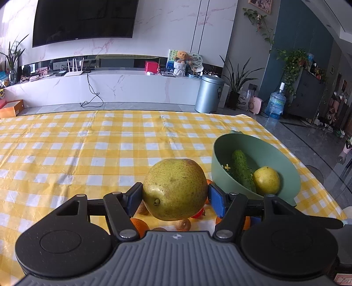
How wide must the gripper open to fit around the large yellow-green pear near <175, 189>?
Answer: ~2.1 inches.
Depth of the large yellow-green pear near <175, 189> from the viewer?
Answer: ~4.7 inches.
